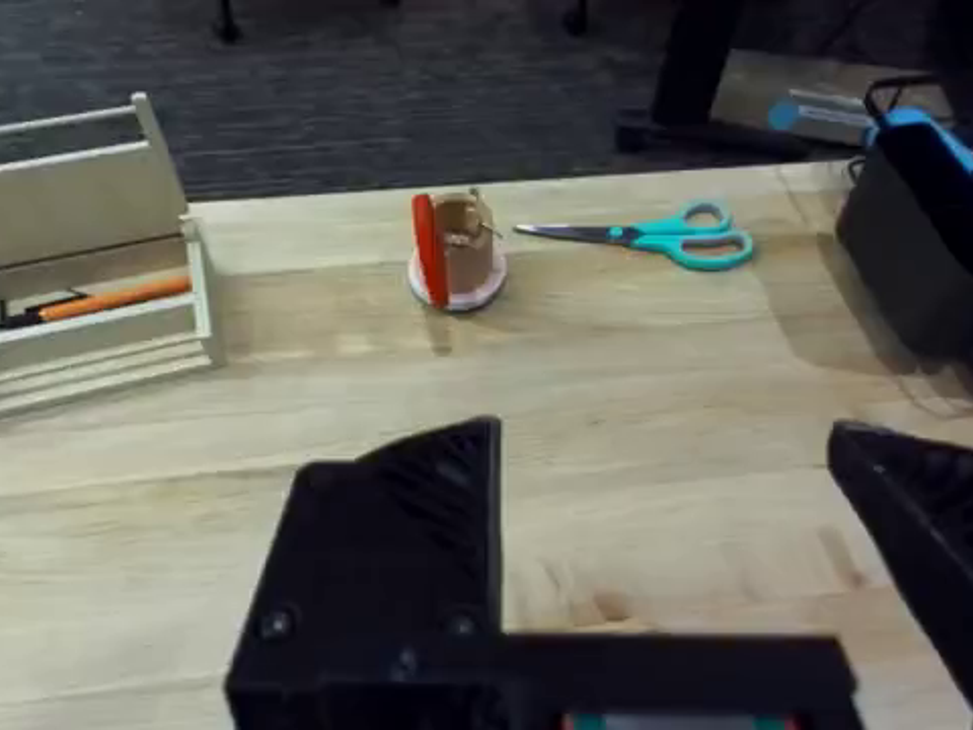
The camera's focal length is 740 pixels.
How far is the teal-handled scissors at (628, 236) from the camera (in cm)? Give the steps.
True size ≈ 18.2 cm
Edge pixels: (542, 236), (749, 236)
Apparent size = 749 − 542 = 207 px
Depth = focal length × true size ÷ apparent size = 740 × 18.2 ÷ 207 = 65.1 cm
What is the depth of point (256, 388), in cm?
56.1
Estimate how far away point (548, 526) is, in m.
0.511
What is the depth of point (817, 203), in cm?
69.0
